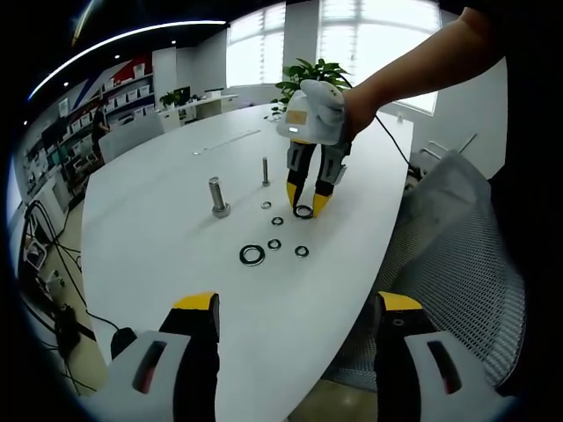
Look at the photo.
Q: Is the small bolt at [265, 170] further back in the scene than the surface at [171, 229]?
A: yes
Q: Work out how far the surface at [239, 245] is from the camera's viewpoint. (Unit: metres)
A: The camera is 0.261 m from the surface at [239, 245].
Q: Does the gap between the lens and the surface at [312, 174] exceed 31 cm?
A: yes
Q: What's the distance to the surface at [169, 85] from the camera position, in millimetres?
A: 2752 mm, roughly.
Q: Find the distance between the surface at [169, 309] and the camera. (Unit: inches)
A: 6.7 in, roughly.
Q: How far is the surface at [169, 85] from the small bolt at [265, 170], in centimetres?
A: Just about 458.0 cm.
